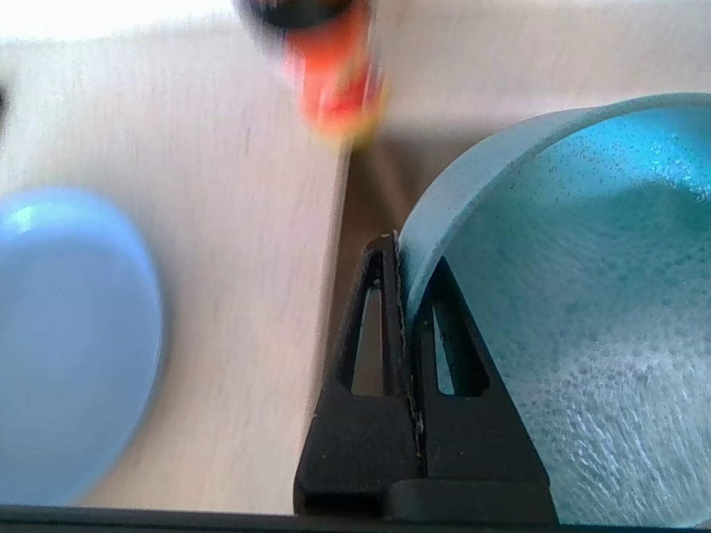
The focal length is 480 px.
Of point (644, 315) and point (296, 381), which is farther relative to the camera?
point (296, 381)

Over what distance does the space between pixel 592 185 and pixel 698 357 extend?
2.50 inches

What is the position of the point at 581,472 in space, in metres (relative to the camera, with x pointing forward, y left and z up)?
(0.146, -0.069, -0.063)

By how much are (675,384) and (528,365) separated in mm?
44

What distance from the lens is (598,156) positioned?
0.14 metres

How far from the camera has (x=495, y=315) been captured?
0.15 m

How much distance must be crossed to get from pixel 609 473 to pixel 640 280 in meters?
0.06

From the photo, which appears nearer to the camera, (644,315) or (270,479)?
(644,315)

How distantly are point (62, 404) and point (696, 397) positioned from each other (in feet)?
1.17

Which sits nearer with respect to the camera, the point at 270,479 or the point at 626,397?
the point at 626,397

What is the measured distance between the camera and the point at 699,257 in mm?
148

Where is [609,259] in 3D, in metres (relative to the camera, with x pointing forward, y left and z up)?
(0.154, -0.082, 0.002)

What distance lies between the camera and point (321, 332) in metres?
0.30

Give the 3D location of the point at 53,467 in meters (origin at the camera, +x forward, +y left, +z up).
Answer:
(0.303, 0.194, -0.129)

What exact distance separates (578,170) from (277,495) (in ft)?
0.76

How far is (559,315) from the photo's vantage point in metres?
0.16

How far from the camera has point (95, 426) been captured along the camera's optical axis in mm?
309

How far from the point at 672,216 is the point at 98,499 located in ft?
1.09

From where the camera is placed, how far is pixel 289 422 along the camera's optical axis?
28.3 cm

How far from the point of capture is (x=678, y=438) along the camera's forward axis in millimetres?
145

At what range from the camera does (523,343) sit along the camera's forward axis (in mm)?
157
